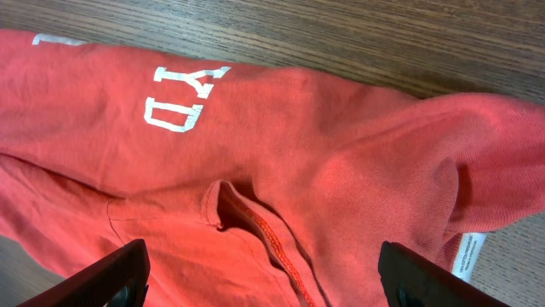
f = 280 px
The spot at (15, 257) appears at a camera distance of 29 centimeters.
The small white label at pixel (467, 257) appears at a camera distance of 14 centimeters.
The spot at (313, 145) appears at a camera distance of 13 centimeters.
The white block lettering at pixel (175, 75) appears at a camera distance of 16 centimeters.
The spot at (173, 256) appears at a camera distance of 19 centimeters.
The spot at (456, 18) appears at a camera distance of 12 centimeters.
